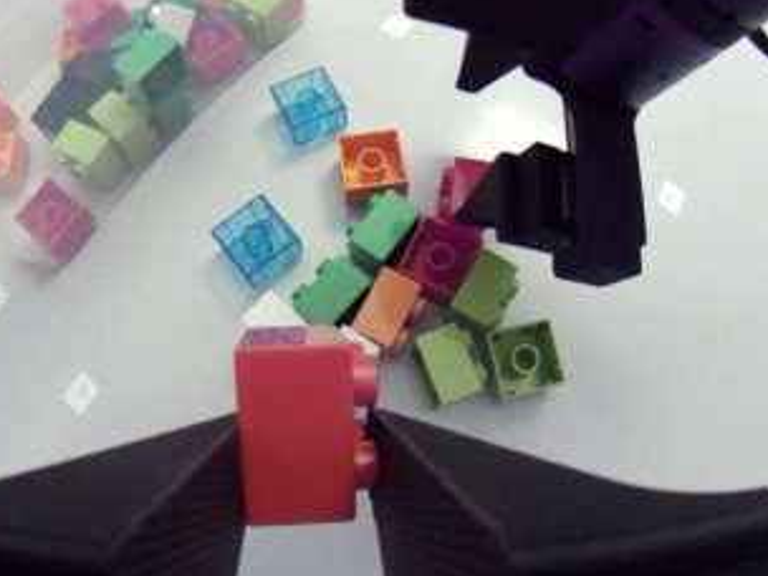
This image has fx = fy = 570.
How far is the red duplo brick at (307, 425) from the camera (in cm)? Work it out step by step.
Physical span ≈ 2.1 cm
Edge pixels: (238, 425), (360, 425)
Span in pixels = 360 - 238 = 122 px
Depth = focal length × physical span / span in pixels = 570 × 2.1 / 122 = 9.8 cm
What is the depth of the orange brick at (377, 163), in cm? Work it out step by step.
Physical span ≈ 3.2 cm
Edge pixels: (342, 171), (404, 158)
Span in pixels = √((404 - 342)² + (171 - 158)²) = 63 px
Depth = focal length × physical span / span in pixels = 570 × 3.2 / 63 = 29.0 cm
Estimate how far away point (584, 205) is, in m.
0.16
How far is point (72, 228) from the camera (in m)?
0.29
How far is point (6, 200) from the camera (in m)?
0.23
